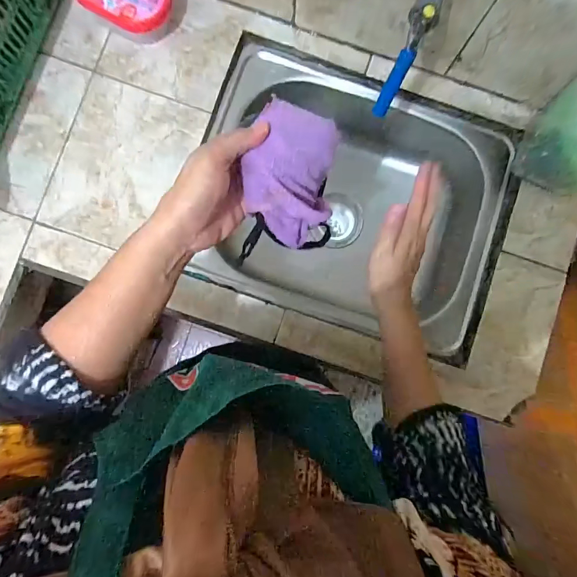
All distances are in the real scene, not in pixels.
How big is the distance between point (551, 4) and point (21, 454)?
68.2 cm

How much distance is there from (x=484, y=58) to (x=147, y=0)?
1.617 feet

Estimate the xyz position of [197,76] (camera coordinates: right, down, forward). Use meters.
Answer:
(-0.142, -0.333, 0.571)

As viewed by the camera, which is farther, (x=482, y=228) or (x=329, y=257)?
(x=329, y=257)

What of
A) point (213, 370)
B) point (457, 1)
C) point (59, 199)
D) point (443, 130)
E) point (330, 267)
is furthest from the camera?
point (330, 267)

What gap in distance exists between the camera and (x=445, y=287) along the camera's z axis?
1.965ft

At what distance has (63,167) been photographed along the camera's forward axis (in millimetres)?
556

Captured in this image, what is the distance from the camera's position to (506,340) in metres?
0.558

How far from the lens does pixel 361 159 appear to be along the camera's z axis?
0.700m

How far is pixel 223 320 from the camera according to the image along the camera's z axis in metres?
0.549

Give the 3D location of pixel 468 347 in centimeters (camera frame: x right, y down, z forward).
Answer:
(28.0, 9.2, 56.5)

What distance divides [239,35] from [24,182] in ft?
1.321

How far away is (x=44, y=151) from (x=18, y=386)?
428 millimetres

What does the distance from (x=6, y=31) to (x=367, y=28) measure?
511mm

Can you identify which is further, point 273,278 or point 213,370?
point 273,278

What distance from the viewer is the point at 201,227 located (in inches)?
12.19

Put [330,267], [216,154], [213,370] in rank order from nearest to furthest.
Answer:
[216,154] → [213,370] → [330,267]

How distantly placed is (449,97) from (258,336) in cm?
48.1

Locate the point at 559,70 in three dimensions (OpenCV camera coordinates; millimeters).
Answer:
(371, -299, 498)

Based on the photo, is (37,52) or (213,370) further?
(37,52)

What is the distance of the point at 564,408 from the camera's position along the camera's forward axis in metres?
0.732

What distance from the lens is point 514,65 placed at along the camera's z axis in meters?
0.518

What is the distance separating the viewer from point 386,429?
399 millimetres
